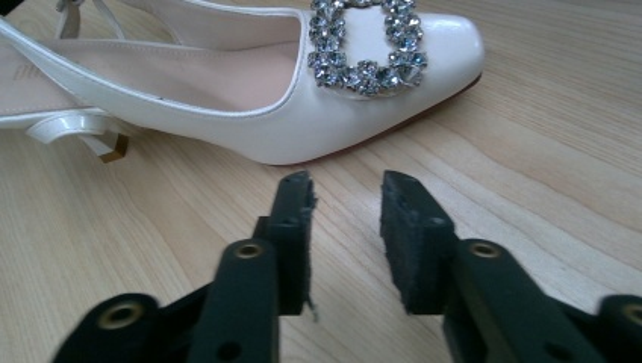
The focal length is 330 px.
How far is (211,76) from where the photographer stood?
18.0 centimetres

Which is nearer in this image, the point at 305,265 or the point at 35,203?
the point at 305,265

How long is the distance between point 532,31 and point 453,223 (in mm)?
131

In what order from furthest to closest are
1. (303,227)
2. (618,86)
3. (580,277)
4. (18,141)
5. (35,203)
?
(18,141), (35,203), (618,86), (580,277), (303,227)

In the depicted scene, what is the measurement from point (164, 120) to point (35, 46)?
5.7 cm

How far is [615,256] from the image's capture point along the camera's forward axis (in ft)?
0.339

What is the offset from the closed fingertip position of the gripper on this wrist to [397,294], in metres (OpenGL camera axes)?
(0.019, -0.034, -0.006)

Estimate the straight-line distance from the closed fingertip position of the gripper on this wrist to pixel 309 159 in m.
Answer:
0.043

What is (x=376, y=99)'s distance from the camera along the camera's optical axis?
12.3cm

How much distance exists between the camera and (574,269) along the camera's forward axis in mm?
105

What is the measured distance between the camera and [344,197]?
0.141m

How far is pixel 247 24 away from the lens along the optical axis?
167 mm

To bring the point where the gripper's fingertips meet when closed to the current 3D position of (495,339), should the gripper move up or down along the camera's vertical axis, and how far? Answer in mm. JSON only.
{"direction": "down", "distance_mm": 18}

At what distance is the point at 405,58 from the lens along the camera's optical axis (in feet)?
0.375

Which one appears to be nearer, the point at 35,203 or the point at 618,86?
the point at 618,86

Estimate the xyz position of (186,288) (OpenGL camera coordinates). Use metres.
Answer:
(-0.059, -0.047, -0.145)

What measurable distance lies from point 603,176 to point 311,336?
0.389 feet

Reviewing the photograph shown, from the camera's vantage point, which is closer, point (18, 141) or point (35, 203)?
point (35, 203)

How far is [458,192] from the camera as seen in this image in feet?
0.418

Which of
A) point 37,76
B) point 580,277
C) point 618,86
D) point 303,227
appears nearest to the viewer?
point 303,227

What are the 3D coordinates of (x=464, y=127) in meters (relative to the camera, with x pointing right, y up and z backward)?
(0.061, 0.023, -0.139)

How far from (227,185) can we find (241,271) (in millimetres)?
106

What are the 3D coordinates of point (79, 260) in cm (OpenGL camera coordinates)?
(-12.7, -4.2, -17.2)

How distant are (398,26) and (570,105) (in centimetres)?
7.6

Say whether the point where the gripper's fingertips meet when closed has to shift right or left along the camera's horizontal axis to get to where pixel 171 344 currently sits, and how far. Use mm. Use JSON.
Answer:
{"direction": "left", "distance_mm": 37}

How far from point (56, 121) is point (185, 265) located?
0.292ft

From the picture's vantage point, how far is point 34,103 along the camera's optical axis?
148 mm
